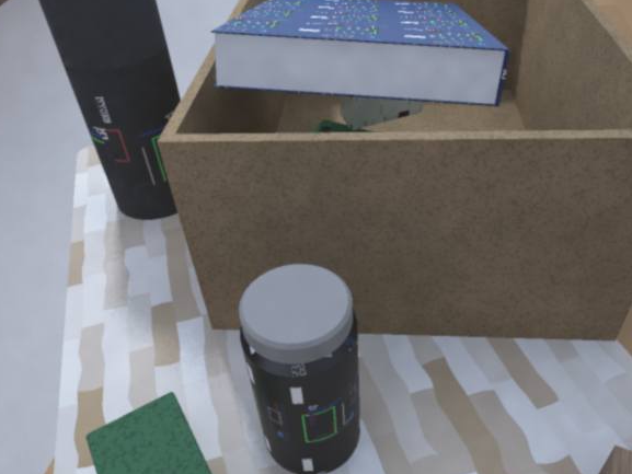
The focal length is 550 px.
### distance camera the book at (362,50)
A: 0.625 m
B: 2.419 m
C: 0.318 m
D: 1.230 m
C

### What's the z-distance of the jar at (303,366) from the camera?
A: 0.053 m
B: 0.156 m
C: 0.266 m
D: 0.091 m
C

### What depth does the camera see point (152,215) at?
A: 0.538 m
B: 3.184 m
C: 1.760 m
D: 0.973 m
A

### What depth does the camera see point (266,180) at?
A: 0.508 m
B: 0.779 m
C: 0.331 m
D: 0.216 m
C

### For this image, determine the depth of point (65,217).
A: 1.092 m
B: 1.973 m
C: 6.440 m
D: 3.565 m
B

